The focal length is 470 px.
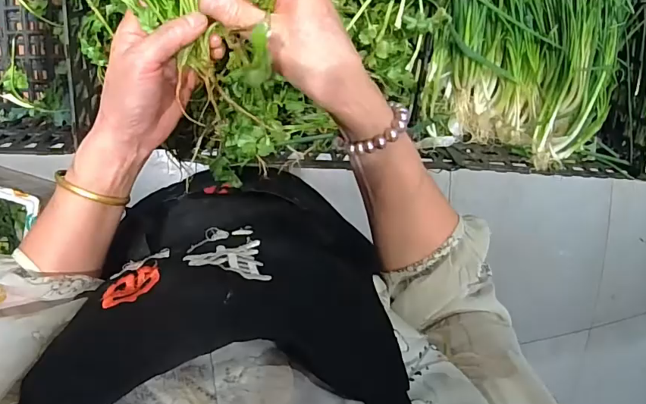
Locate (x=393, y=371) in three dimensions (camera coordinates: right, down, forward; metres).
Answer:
(0.041, 0.089, 0.238)

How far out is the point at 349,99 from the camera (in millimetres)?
296

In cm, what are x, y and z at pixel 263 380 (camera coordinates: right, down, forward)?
(-2.6, 9.2, 22.8)

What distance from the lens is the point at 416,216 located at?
342 mm

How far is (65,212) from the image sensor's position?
30.9 cm

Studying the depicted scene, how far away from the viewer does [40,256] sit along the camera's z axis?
0.308m

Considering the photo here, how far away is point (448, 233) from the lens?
35.4 centimetres

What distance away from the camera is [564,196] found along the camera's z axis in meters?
1.546

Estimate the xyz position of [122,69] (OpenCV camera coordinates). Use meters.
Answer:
(-0.133, -0.090, 0.286)

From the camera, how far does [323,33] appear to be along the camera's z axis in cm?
28.3

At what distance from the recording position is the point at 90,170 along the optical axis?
307mm

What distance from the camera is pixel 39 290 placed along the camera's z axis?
294mm
